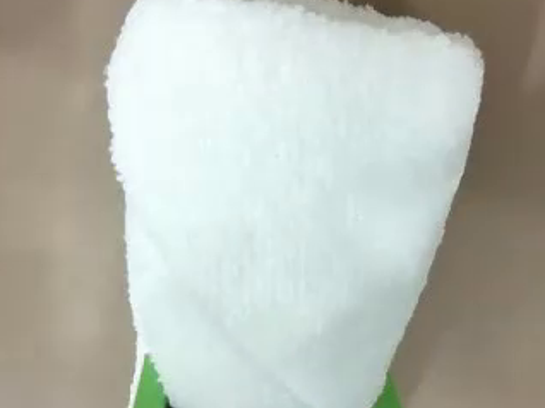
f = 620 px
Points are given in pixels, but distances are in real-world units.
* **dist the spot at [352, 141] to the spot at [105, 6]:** 11.7 cm.
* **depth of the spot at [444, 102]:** 9.5 cm.
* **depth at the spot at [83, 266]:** 21.6 cm.
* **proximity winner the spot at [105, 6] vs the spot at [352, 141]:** The spot at [352, 141].
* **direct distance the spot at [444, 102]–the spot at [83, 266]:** 15.9 cm.
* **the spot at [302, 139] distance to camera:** 9.8 cm.
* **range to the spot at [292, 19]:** 9.4 cm.
